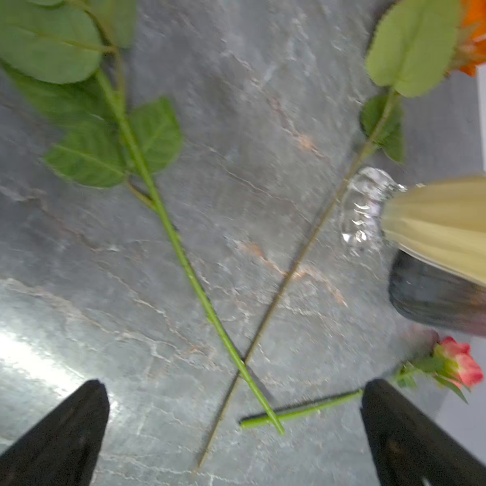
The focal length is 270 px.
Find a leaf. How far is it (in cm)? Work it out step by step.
Location: (414, 39)
Edge pixels: (376, 28), (452, 55)
Apparent span = sqrt((452 - 376)**2 + (55 - 28)**2) = 81 px
True span ~ 7.0 cm
Distance from the camera = focal length * true span / apparent span = 270 * 7.0 / 81 = 23.3 cm
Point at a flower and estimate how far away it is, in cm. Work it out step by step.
Location: (463, 368)
Edge pixels: (446, 372), (470, 355)
Apparent span = sqrt((470 - 446)**2 + (372 - 355)**2) = 29 px
True span ~ 5.2 cm
Distance from the camera = focal length * true span / apparent span = 270 * 5.2 / 29 = 48.4 cm
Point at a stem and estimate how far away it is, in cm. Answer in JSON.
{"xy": [117, 107], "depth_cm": 14.6}
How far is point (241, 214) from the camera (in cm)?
21.4
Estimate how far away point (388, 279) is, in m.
0.365
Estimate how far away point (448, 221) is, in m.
0.211
